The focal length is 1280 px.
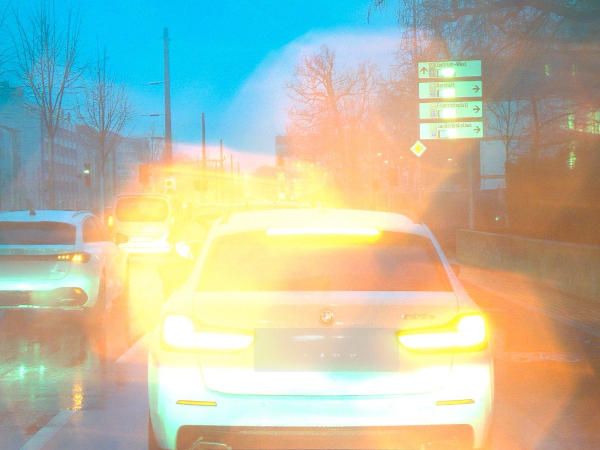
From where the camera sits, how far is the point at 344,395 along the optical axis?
20.1 feet

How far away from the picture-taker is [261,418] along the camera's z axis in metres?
6.06

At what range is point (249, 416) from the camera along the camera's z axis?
20.0ft

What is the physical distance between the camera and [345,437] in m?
6.06

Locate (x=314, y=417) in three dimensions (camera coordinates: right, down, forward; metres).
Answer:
(0.07, 0.90, 6.08)

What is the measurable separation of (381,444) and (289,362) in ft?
1.90

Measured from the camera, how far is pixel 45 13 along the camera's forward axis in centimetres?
3429

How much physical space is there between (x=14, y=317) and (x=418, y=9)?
18180 mm

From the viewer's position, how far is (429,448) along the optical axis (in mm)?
6120

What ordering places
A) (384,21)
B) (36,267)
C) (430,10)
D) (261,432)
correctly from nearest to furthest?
(261,432)
(36,267)
(430,10)
(384,21)

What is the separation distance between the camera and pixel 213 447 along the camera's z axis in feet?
19.9

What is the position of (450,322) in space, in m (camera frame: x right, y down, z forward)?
(0.72, 0.47, 6.18)

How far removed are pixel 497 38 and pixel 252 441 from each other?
30533 millimetres

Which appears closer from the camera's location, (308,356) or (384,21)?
(308,356)

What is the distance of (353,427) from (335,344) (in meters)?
0.40

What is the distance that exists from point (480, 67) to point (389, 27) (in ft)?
9.09

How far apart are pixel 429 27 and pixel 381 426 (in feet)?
99.9

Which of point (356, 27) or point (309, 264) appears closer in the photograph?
point (309, 264)

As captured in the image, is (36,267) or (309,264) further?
(36,267)

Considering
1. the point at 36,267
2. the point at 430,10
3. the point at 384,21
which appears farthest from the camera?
the point at 384,21

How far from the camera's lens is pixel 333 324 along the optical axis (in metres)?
6.12

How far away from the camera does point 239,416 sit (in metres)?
6.09

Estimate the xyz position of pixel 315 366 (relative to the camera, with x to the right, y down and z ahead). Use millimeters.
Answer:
(76, 669, 6129)
